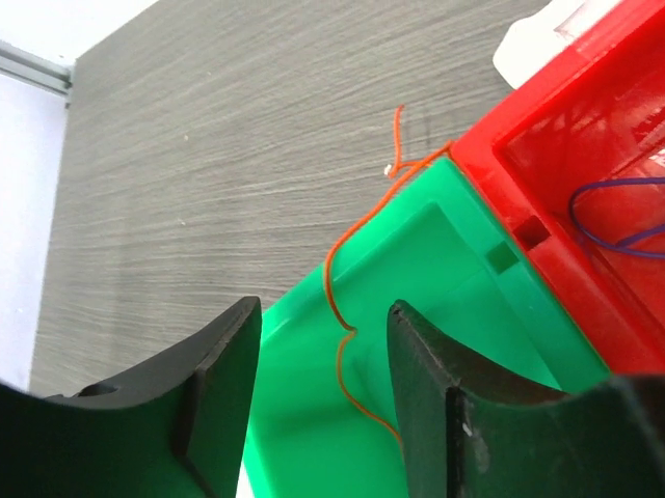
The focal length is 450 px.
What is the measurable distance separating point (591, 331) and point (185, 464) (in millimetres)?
89

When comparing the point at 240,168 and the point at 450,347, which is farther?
the point at 240,168

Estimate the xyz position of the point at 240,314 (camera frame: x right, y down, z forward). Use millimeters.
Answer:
(-25, 18, 124)

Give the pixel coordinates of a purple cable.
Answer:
(654, 252)

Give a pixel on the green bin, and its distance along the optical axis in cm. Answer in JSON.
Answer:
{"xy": [477, 312], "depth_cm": 19.1}

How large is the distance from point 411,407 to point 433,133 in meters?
0.154

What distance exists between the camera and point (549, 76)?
0.116 metres

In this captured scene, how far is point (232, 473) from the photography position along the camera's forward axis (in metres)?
0.105

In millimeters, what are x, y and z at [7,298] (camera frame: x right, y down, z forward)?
(-421, 64, 574)

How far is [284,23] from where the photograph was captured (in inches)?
12.14

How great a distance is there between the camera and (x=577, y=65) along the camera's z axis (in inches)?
4.43

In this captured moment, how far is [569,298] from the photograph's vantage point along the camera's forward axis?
10.4cm

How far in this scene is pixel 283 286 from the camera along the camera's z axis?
0.894ft

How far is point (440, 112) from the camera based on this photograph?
0.727 ft

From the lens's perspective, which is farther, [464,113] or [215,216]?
[215,216]

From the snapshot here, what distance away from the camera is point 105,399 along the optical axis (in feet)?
0.206

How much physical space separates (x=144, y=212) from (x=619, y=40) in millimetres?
368

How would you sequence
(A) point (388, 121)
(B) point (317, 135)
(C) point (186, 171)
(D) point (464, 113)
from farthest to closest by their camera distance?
(C) point (186, 171)
(B) point (317, 135)
(A) point (388, 121)
(D) point (464, 113)

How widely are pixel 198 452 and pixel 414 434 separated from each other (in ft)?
0.158

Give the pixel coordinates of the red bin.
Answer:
(643, 104)
